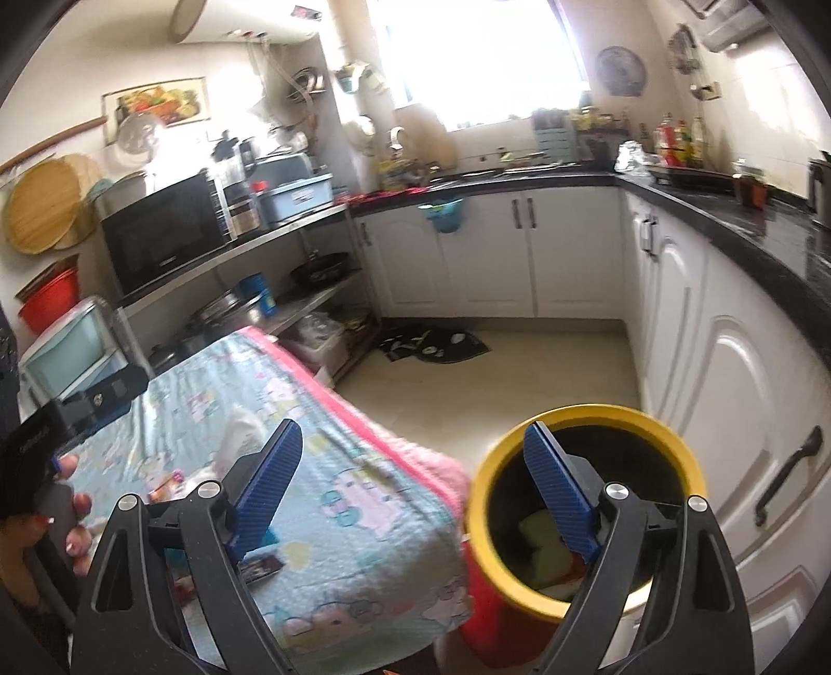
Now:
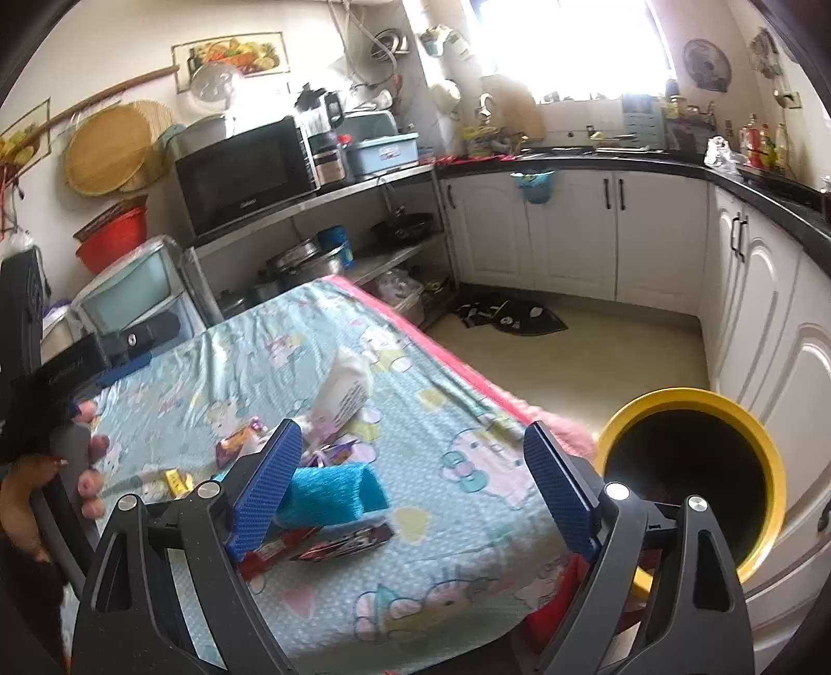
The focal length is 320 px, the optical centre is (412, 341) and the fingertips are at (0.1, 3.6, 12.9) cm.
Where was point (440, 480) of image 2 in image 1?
[320, 516]
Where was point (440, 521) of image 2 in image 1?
[320, 552]
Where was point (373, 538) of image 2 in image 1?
[266, 568]
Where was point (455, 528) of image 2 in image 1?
[332, 558]
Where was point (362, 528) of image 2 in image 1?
[255, 560]
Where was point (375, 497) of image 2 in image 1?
[269, 534]
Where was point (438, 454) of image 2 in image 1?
[320, 494]
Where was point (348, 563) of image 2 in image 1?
[253, 589]
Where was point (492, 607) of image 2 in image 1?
[400, 628]
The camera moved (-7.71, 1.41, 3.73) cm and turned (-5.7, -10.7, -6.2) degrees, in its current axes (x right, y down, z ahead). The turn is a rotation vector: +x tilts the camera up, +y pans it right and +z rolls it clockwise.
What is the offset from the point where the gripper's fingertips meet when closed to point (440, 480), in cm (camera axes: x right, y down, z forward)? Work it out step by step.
Match in image 1: (320, 516)
Lens distortion: too large to triangulate
Estimated depth ≈ 25.9 cm
Right of the camera ≈ 2.4 cm
Down from the camera ≈ 12.1 cm
Offset = (right, down, depth) - fingertips = (2.4, 12.1, 25.9) - (0.1, 3.6, 12.9) = (2.3, 8.5, 13.0) cm
Between the fingers? no
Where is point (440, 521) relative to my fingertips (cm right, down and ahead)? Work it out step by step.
Match in image 1: (320, 552)
Lens distortion: too large to triangulate
Estimated depth ≈ 22.3 cm
Right of the camera ≈ 2.2 cm
Down from the camera ≈ 14.2 cm
Offset = (right, down, depth) - fingertips = (2.2, 14.2, 22.3) - (0.1, 3.6, 12.9) = (2.1, 10.6, 9.4) cm
Between the fingers? no
